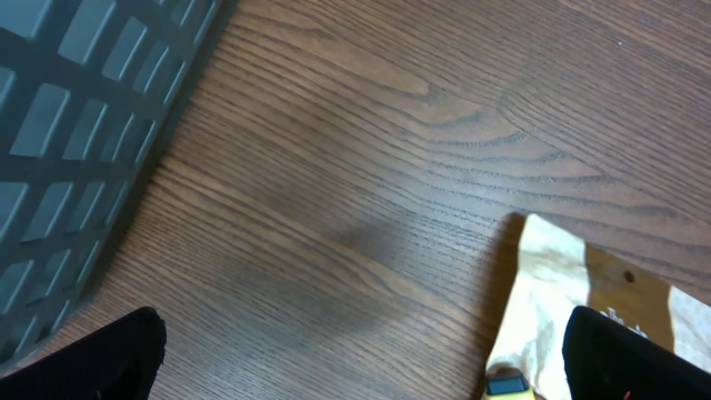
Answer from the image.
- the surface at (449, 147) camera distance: 9.5 inches.
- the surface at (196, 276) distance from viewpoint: 9.4 inches.
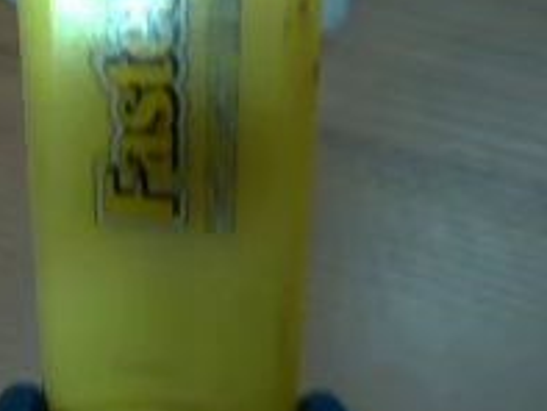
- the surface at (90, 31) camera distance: 2.6 inches.
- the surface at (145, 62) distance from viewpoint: 2.7 inches.
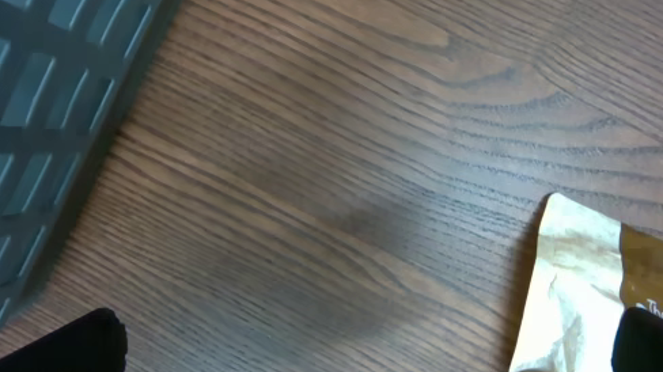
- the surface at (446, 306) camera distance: 9.3 inches.
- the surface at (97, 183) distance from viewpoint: 9.7 inches.
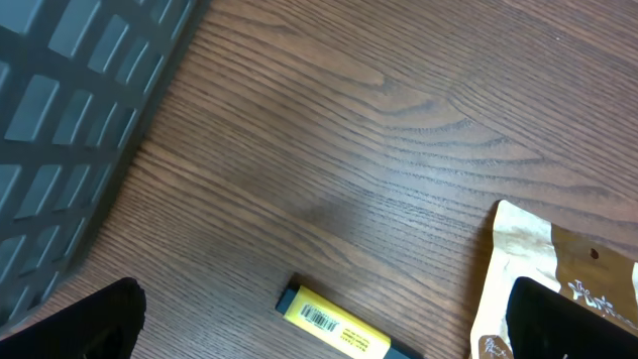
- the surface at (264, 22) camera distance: 9.5 inches.
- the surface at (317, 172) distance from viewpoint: 9.5 inches.
